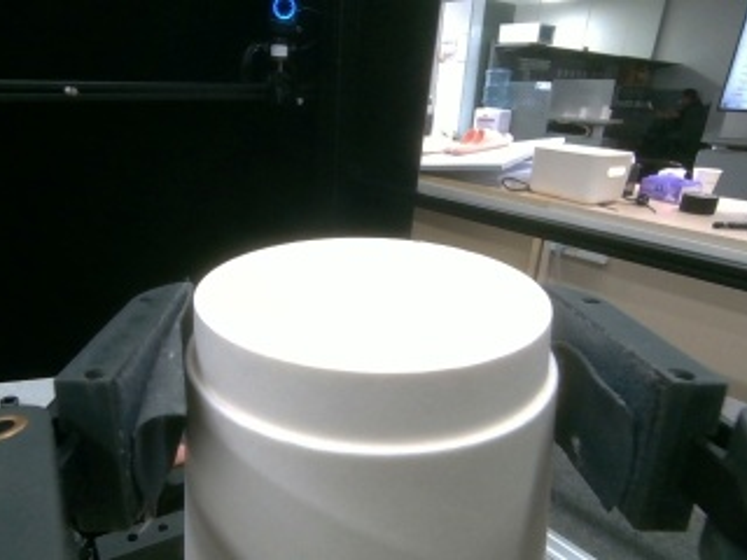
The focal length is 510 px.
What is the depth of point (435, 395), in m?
0.065
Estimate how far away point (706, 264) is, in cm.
89.0
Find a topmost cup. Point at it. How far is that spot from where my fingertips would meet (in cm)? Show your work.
Where the fingertips would meet: pixel (356, 309), depth: about 11.2 cm
Topmost cup: pixel (372, 386), depth: about 6.4 cm
Forward = object depth - fingertip depth = 6.4 - 11.2 = -4.8 cm
Right of the fingertips: about -0.2 cm
Down from the fingertips: about 0.7 cm
Distance = sqrt(forward^2 + right^2 + down^2) = sqrt((-4.8)^2 + (-0.2)^2 + 0.7^2) = 4.9 cm
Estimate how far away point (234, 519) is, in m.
0.074
